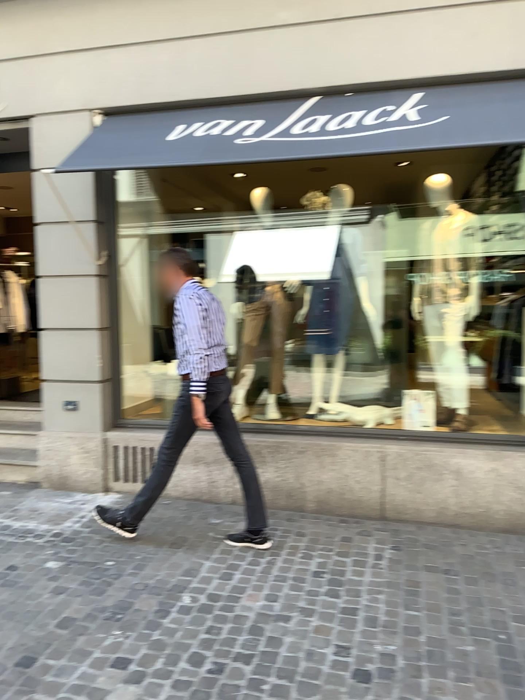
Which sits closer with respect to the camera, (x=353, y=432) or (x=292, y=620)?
(x=292, y=620)

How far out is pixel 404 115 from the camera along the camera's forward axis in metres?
3.62

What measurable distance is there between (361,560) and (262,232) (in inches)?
106

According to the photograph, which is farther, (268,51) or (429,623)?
(268,51)

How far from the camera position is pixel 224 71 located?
4.09 m

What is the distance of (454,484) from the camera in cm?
394

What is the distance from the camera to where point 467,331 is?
4.30 meters

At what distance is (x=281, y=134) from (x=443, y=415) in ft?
7.73

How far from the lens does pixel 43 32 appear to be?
14.4ft

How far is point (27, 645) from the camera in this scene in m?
2.62

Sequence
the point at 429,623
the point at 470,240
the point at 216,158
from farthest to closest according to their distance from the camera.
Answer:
1. the point at 470,240
2. the point at 216,158
3. the point at 429,623

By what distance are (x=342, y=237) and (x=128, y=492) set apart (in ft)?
8.39

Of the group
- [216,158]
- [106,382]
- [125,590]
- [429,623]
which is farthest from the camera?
[106,382]

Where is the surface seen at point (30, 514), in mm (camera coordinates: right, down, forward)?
(-1635, 1163, 4098)

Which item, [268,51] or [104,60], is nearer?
[268,51]

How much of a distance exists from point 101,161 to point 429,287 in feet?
8.30

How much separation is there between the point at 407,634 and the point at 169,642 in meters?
1.09

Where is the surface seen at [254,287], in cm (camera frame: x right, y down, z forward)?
(-8, -50, 479)

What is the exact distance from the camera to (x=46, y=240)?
450 cm

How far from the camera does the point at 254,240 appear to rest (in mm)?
4910

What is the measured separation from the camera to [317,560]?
3.40 metres

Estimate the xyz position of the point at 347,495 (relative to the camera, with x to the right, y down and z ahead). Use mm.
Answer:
(587, 1031, 4105)

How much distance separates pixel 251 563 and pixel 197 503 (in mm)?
957
